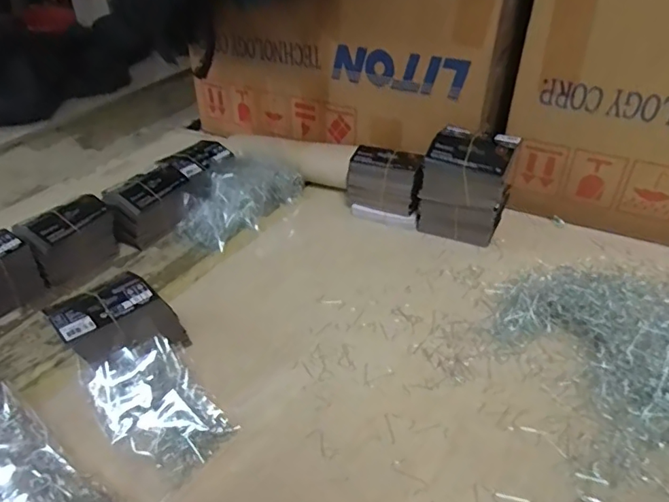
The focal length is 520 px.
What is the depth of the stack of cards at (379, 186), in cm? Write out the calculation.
Endpoints: (346, 179), (418, 192)
Physical size ≈ 10.7 cm
Size in the image = sqrt((418 - 346)^2 + (192 - 179)^2) = 73 px
Depth = focal length * physical size / size in the image = 520 * 10.7 / 73 = 76.2 cm
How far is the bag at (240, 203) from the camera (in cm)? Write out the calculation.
Endpoints: (179, 234), (279, 164)
Physical size ≈ 18.8 cm
Size in the image = sqrt((279 - 179)^2 + (234 - 164)^2) = 122 px
Depth = focal length * physical size / size in the image = 520 * 18.8 / 122 = 80.1 cm
